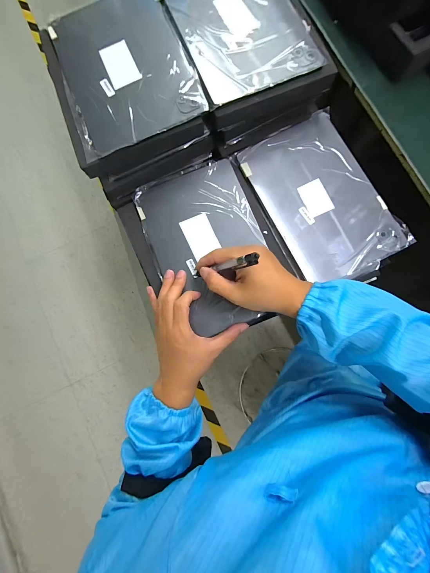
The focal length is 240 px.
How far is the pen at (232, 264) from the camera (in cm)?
30.7
